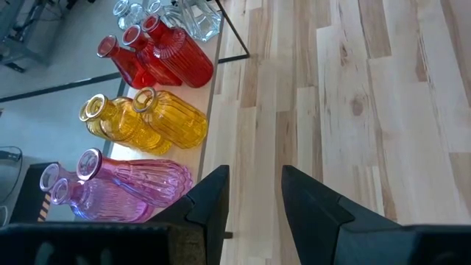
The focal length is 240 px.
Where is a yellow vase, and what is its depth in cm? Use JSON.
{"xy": [174, 118], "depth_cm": 31.1}
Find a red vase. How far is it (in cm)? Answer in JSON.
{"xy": [179, 52], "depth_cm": 34.2}
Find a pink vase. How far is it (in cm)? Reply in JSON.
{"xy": [100, 202], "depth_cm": 29.2}
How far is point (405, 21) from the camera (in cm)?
45.6
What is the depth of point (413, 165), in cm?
37.4
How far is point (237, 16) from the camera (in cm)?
64.5
